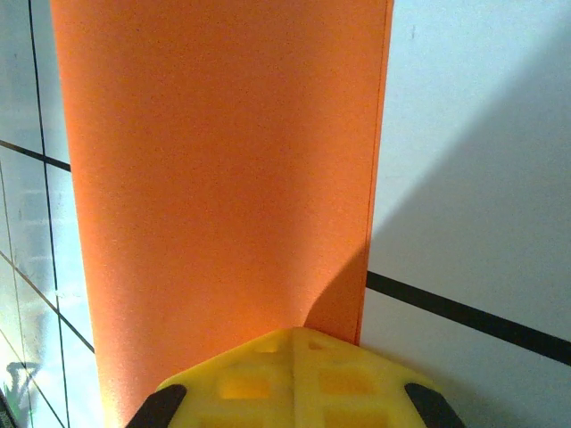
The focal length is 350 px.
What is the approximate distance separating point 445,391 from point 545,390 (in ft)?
0.06

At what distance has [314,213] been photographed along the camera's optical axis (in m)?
0.08

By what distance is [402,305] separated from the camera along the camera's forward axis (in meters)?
0.07

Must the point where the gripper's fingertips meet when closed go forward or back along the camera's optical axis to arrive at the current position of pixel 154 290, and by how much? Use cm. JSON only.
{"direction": "forward", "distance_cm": 1.9}

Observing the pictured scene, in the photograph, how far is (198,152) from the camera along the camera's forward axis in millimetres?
94

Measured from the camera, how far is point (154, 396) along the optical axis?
0.203 feet

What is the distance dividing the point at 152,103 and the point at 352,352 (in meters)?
0.08

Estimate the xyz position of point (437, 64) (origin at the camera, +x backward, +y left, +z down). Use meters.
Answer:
(-0.063, -0.027, -0.028)

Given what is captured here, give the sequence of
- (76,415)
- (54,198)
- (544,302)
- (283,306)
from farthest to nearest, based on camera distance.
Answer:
1. (76,415)
2. (54,198)
3. (283,306)
4. (544,302)

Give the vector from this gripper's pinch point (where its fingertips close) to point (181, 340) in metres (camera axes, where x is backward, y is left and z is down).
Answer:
(-0.019, 0.035, 0.005)

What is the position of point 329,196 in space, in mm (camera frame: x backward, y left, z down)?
(-79, -10, -5)

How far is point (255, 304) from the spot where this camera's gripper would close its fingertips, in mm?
15

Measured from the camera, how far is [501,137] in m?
0.06

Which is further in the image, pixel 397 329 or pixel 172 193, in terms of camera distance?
pixel 172 193

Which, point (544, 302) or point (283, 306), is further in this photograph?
point (283, 306)

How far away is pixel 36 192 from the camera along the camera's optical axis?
22.1 cm

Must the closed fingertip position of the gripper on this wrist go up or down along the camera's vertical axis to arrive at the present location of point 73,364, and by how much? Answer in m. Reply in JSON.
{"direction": "down", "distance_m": 0.060}

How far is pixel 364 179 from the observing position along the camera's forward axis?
0.07 metres

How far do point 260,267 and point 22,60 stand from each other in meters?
0.21

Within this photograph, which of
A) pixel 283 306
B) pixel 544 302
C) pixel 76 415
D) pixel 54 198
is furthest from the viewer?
pixel 76 415

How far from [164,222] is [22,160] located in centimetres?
18.8

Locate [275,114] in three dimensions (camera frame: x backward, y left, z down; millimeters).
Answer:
(-81, 2, -24)

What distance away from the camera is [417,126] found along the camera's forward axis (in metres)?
0.07

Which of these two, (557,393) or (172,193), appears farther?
(172,193)

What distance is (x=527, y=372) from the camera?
0.200ft

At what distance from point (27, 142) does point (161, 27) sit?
0.18m

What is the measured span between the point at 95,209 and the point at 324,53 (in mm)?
89
